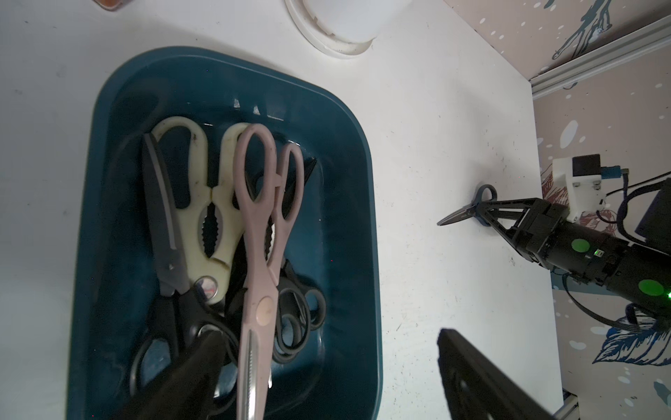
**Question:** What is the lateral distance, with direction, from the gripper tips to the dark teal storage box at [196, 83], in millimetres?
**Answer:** 85 millimetres left to line up with the dark teal storage box at [196, 83].

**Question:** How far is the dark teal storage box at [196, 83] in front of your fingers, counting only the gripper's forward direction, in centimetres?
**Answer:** About 10.3 centimetres.

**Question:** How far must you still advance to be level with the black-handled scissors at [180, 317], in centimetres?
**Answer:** Close to 3.9 centimetres.

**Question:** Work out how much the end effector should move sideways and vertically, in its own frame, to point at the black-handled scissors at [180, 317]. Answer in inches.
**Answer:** To center the black-handled scissors at [180, 317] on the tool axis, the gripper moves 3.7 inches left and 1.4 inches down.

